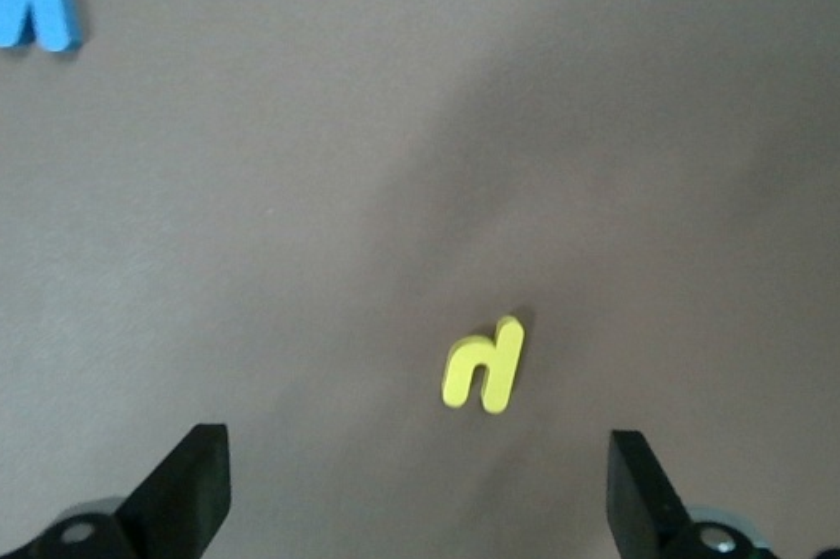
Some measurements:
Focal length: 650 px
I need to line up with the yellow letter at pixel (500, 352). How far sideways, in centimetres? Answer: 2.4 to the right
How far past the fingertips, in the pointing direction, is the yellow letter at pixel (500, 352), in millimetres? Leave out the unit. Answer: 56
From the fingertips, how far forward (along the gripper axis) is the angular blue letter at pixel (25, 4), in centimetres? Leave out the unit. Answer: 3.4
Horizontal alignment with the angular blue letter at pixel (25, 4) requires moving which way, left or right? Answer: left
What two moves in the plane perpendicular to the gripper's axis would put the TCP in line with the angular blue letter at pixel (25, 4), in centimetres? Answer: 11.8 to the left; 12.3 up
